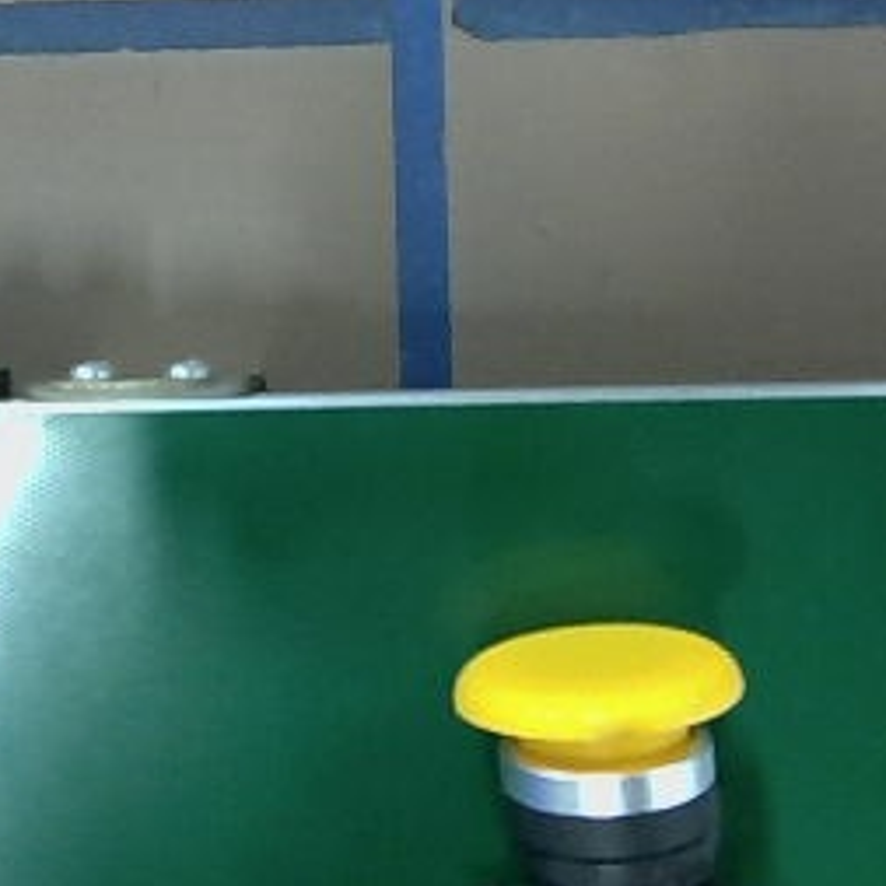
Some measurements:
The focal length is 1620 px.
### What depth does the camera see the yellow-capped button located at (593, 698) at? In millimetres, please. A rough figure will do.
That's 234 mm.

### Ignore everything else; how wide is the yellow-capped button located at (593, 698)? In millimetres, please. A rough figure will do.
The yellow-capped button located at (593, 698): about 21 mm.

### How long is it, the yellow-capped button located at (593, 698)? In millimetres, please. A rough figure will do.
It measures roughly 41 mm.

